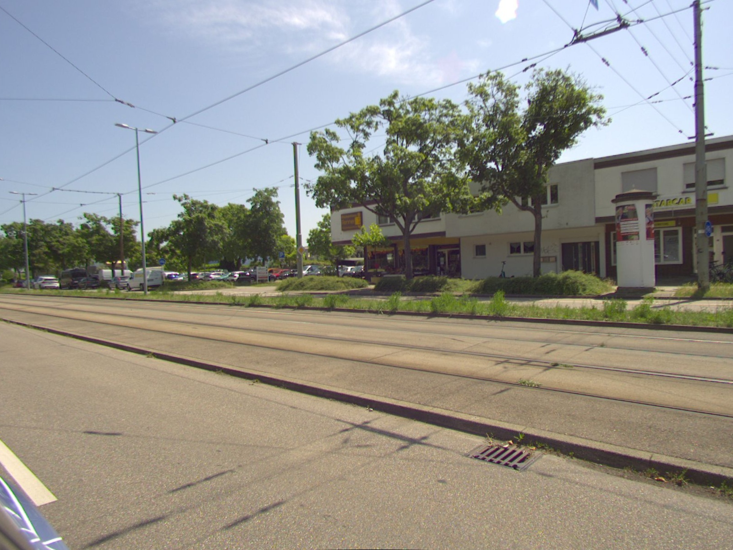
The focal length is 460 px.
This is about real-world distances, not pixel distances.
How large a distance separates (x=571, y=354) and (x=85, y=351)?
32.0 ft

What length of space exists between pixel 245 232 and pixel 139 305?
77.1 feet

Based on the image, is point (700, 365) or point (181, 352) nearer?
point (700, 365)

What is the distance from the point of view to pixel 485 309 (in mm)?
12092

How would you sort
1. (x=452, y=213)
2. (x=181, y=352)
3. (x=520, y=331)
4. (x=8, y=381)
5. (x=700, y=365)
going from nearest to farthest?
(x=700, y=365)
(x=8, y=381)
(x=181, y=352)
(x=520, y=331)
(x=452, y=213)

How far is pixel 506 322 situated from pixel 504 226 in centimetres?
1970

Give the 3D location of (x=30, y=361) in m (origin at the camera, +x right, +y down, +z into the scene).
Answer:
(-6.34, 1.60, 8.81)

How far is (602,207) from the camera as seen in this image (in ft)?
84.0

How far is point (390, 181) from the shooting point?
26127 mm

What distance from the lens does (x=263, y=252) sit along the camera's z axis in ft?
156

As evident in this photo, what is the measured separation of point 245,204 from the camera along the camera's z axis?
153ft

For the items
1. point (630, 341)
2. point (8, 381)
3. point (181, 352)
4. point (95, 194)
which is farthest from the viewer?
point (95, 194)

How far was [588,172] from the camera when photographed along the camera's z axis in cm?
2591

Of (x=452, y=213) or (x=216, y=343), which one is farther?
(x=452, y=213)

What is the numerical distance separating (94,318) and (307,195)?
13.5 meters

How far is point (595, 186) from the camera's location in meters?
25.8

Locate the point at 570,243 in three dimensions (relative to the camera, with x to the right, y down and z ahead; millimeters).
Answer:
(13056, -1994, 28912)

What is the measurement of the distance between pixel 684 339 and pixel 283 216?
1654 inches

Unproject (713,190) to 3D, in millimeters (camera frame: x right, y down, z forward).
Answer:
(17124, -4041, 22091)

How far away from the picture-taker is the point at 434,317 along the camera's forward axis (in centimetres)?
1259

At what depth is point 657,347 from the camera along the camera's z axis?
7384 millimetres

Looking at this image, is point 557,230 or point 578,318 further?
point 557,230

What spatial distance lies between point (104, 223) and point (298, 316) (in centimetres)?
5342
